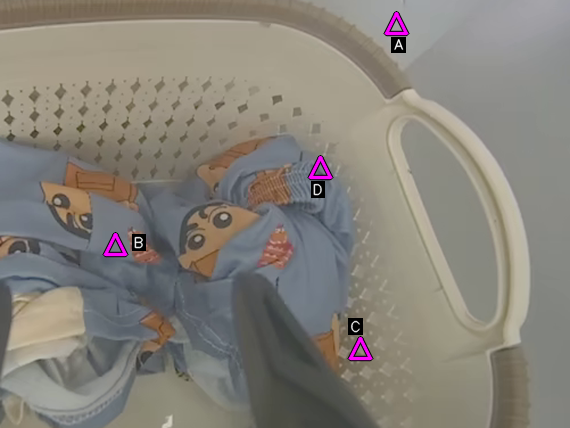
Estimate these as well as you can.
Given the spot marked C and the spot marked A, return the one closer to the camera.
the spot marked C
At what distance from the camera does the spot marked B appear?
251 millimetres
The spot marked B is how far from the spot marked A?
211 millimetres
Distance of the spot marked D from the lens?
278 millimetres
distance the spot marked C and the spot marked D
96 millimetres
